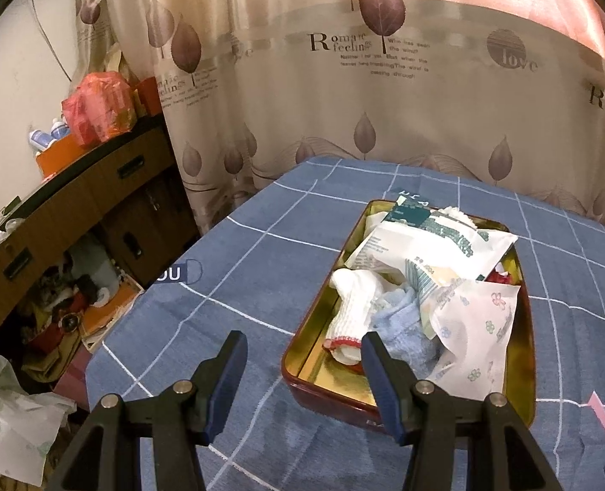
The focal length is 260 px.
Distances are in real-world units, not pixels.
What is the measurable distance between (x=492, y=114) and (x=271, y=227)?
1.427ft

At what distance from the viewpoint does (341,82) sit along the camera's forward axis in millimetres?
436

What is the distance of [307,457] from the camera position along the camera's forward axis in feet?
0.435

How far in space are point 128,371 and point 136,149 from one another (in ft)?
2.074

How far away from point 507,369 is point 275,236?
0.307m

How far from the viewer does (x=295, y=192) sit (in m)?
0.434

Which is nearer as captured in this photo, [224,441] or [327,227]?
[224,441]

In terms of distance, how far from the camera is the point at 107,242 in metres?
0.647

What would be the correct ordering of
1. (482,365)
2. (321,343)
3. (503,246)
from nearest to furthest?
(482,365) → (503,246) → (321,343)

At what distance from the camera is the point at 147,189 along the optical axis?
2.204ft

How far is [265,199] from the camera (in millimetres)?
417

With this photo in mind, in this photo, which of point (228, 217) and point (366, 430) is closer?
point (366, 430)

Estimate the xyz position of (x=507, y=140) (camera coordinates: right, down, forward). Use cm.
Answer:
(37.1, -20.2, 34.1)

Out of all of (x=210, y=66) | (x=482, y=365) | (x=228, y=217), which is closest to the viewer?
(x=482, y=365)

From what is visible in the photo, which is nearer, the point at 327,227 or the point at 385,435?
the point at 385,435

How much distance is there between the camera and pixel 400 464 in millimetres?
118

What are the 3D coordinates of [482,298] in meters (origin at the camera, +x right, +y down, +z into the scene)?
(0.113, 0.031, 0.133)

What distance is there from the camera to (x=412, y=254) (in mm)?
167

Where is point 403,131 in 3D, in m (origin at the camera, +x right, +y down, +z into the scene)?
(0.193, -0.223, 0.445)

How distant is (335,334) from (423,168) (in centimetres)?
41.5

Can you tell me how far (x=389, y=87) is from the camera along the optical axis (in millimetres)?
397

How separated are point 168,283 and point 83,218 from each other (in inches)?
17.70

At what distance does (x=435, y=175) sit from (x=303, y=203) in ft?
0.843
